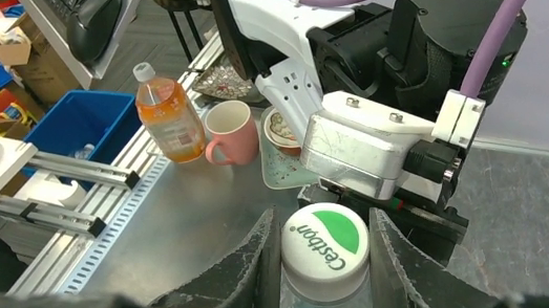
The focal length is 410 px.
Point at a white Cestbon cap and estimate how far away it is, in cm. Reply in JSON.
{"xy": [325, 236], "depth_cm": 13.9}
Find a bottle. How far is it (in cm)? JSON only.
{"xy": [166, 112], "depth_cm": 70.7}
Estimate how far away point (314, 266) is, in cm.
13.3
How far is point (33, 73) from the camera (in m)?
2.066
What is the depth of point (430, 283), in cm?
8.3
